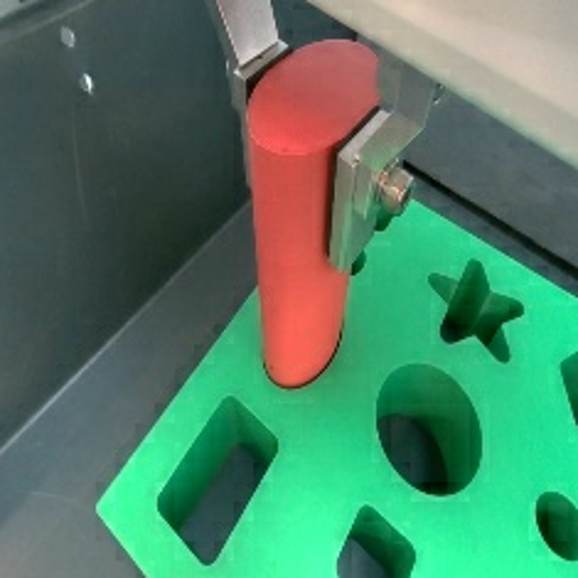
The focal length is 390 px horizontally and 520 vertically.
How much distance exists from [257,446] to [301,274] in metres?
0.109

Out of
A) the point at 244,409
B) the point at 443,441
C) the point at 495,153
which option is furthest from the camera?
the point at 495,153

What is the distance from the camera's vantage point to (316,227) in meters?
0.124

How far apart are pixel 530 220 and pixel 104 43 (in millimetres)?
321

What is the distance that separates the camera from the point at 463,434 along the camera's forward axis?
0.208 metres

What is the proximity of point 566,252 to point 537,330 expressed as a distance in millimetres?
115

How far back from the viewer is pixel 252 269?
299 millimetres

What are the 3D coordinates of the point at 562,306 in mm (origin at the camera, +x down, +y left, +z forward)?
(8, -164, 230)

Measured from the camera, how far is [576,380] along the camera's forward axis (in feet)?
0.761

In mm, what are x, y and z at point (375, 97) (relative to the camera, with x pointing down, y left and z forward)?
(-43, -26, 114)

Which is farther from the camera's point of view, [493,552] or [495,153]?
[495,153]

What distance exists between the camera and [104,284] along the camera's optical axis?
252 millimetres

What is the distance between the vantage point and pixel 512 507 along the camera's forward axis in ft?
0.575

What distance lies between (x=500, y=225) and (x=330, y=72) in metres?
0.262

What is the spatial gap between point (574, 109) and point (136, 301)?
26.4cm

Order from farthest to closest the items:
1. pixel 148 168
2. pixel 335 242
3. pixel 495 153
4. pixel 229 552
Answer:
pixel 495 153 → pixel 148 168 → pixel 229 552 → pixel 335 242

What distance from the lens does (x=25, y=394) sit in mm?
231

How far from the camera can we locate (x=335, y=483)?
7.01 inches

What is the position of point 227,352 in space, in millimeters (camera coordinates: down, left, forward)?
(26, 33, 208)

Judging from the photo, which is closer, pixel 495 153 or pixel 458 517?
pixel 458 517

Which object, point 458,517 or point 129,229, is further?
point 129,229

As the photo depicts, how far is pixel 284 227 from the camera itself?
123 mm

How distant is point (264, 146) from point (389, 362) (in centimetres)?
13.4
